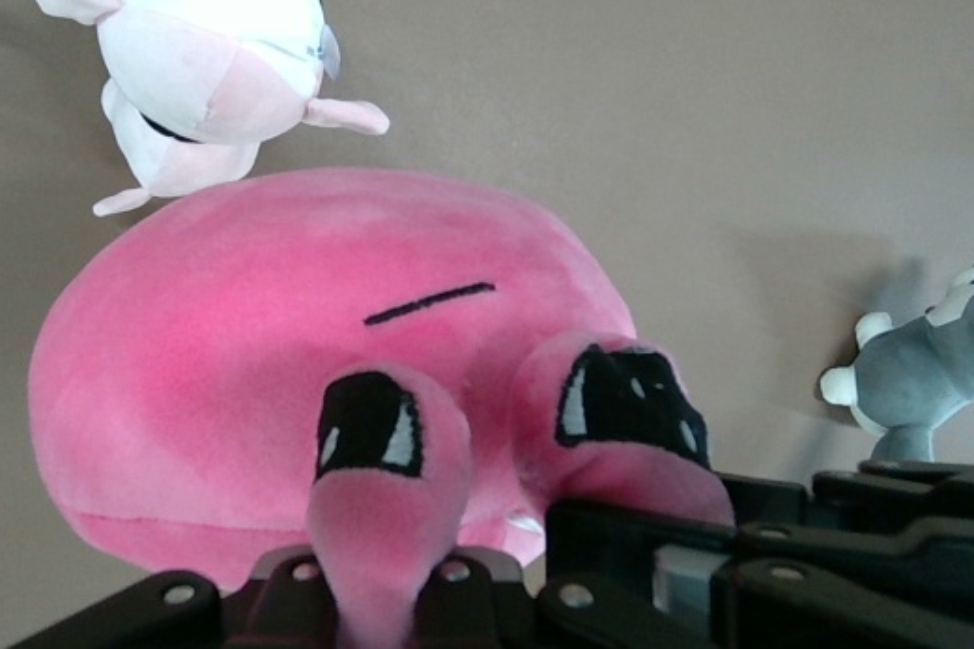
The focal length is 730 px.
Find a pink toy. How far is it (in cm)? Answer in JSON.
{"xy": [365, 365], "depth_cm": 15.7}
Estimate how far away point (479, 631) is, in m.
0.100
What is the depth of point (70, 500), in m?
0.172
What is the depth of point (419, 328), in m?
0.173
